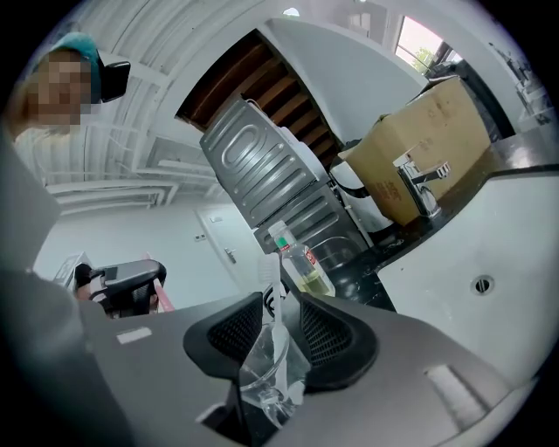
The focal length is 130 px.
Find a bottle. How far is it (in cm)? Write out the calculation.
Pixel: (300, 263)
Endpoints: (286, 271), (312, 253)
Apparent size = sqrt((312 - 286)^2 + (271 - 253)^2) = 32 px
True size: about 7.1 cm
Depth = focal length * true size / apparent size = 130 * 7.1 / 32 = 28.8 cm
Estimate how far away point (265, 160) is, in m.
0.67
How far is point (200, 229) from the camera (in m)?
2.13
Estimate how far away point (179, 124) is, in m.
1.03
